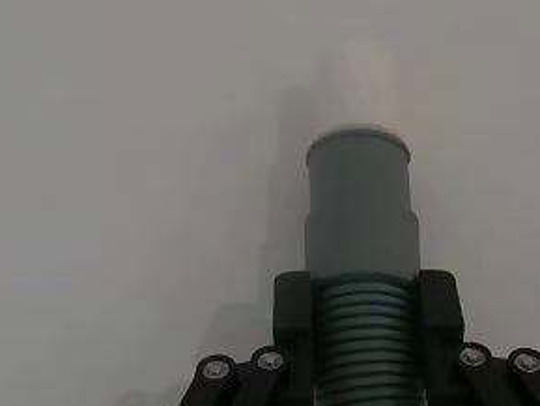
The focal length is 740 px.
The depth of the point at (232, 330) is 18.4 centimeters.
Along the camera's viewing axis, the point at (404, 287) is 15.5 centimeters out.
As the crow flies, the point at (47, 204) to the point at (109, 339) is 4.7 centimeters.
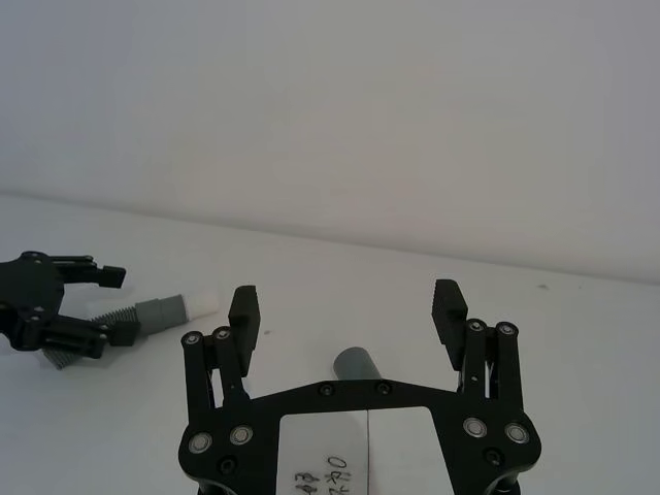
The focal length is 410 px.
The depth of the point at (278, 159) is 45.6 centimeters.
Along the camera's viewing axis, the pale white spigot at (202, 303) is 34.8 centimeters out.
As the crow flies, the pale white spigot at (202, 303) to the point at (234, 85) is 22.9 centimeters.
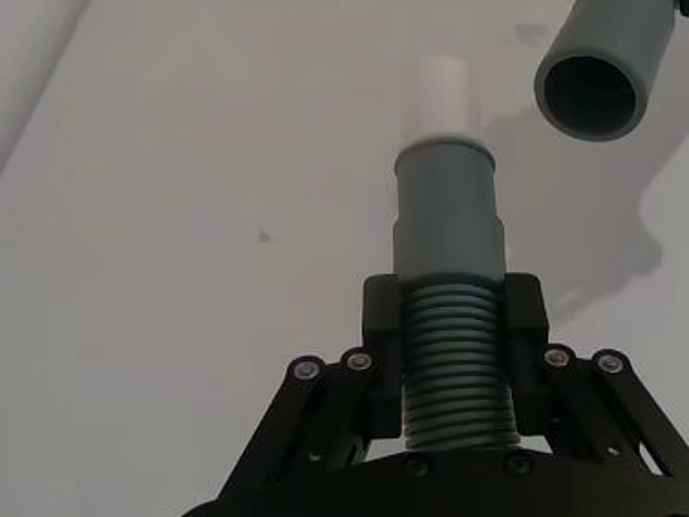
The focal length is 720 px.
The depth of the open cuff at (593, 90) is 19.0 centimeters.
Along the camera's viewing axis, the point at (236, 413) is 28.5 centimeters out.
As the crow flies, the point at (355, 63) to the open cuff at (593, 90) is 18.4 centimeters.
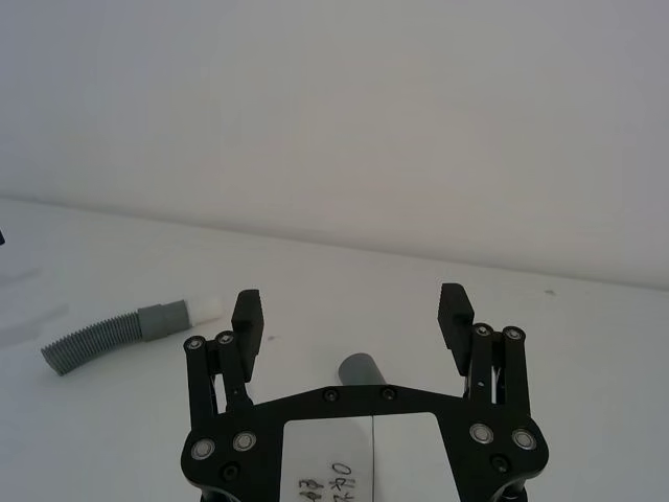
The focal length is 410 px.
The depth of the point at (388, 94) is 38.2 centimeters.
Along the camera's viewing axis, the short white spigot at (205, 310) is 34.7 centimeters out.
As the crow flies, the point at (378, 305) to the short white spigot at (205, 310) is 15.4 centimeters.
